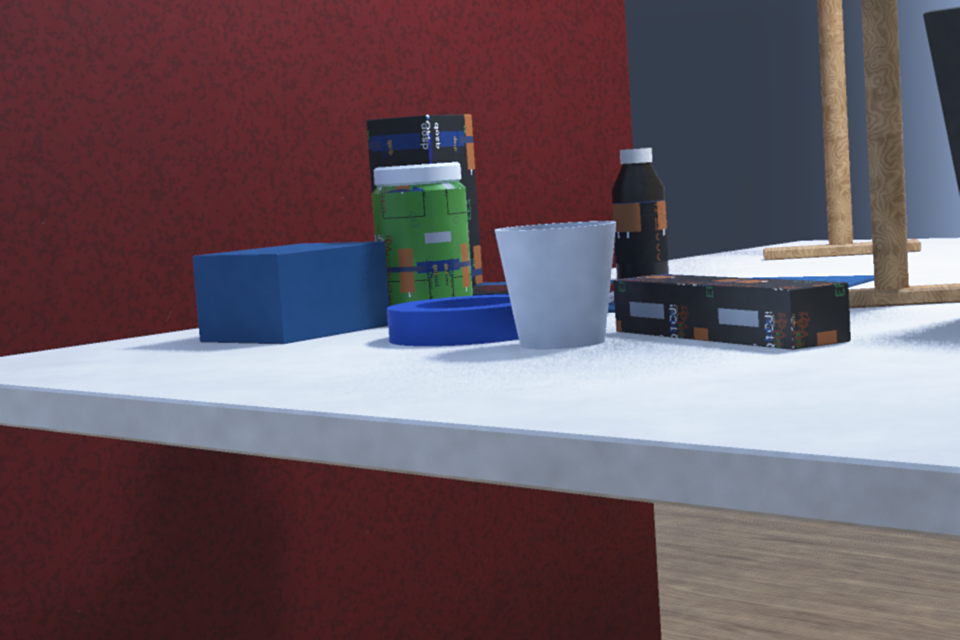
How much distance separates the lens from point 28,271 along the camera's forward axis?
5.232 feet

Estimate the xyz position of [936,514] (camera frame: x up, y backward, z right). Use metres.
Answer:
(-0.073, -0.629, 0.170)

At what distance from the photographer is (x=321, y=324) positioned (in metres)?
1.26

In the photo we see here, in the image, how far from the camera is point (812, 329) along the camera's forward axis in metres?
1.00

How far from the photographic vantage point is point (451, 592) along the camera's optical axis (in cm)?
200.7

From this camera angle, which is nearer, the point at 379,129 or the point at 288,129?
the point at 379,129

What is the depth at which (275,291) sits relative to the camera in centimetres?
123.1

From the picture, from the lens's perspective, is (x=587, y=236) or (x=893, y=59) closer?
(x=587, y=236)

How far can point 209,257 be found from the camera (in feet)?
4.17

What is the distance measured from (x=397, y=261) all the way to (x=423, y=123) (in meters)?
0.29

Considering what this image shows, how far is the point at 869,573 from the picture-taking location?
3152 millimetres

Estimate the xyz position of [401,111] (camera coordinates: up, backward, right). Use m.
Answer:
(0.240, -1.935, -0.090)

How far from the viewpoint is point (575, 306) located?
108.0cm

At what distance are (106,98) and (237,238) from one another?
0.21 metres

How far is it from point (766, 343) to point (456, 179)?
379mm

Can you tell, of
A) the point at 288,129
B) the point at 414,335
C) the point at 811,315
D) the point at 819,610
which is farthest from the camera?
the point at 819,610

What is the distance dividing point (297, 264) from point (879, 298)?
1.389ft

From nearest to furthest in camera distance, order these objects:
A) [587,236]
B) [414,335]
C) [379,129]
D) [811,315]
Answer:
[811,315], [587,236], [414,335], [379,129]

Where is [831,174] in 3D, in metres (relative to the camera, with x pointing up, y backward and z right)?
(0.150, -1.741, 0.363)

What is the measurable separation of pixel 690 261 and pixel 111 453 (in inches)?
25.32

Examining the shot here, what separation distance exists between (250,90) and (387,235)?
526mm

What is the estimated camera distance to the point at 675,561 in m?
3.34
